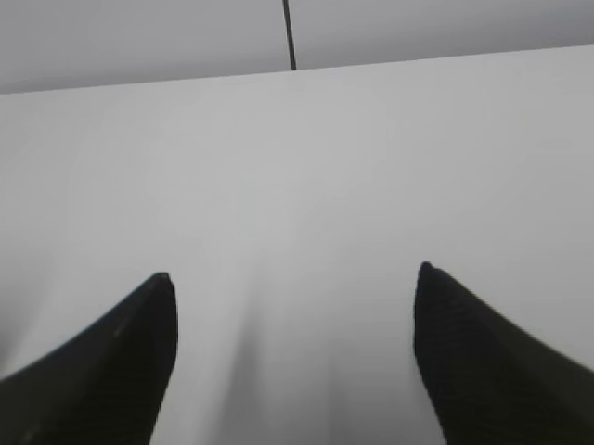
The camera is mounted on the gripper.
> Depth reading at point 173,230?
0.24 m.
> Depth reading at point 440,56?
0.36 m.
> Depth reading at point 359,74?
0.33 m.
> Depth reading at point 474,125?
0.27 m.
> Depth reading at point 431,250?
0.21 m.
